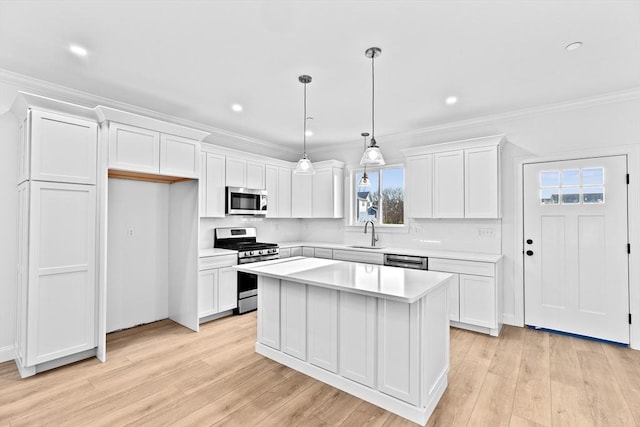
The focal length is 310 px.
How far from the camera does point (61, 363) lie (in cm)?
289

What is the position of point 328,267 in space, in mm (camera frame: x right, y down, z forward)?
(83, 524, 3025)

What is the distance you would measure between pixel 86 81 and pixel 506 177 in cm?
490

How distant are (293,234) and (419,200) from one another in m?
2.58

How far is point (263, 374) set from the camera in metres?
2.74

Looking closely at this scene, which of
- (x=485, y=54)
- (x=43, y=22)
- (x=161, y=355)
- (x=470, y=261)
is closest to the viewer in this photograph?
(x=43, y=22)

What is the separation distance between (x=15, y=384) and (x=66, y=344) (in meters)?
0.40

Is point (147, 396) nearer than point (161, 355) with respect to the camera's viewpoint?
Yes

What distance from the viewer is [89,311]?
2.98m

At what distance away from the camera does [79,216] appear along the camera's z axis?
292 cm

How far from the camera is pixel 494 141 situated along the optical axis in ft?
12.6

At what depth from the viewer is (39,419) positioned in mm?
2146

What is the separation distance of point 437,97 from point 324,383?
10.3ft

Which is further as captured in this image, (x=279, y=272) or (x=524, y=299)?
(x=524, y=299)

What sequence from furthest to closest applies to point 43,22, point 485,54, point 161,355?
point 161,355 → point 485,54 → point 43,22

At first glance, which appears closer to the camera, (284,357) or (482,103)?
(284,357)

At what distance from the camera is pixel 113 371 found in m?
2.80

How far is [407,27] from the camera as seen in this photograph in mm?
2223

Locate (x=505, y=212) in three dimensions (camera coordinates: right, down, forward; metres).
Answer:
(2.42, -0.01, 4.07)

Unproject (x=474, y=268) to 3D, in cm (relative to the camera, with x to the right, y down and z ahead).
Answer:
(186, 66, 375)

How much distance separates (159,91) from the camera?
330 centimetres

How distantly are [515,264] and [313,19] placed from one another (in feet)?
12.2

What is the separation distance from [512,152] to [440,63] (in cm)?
198
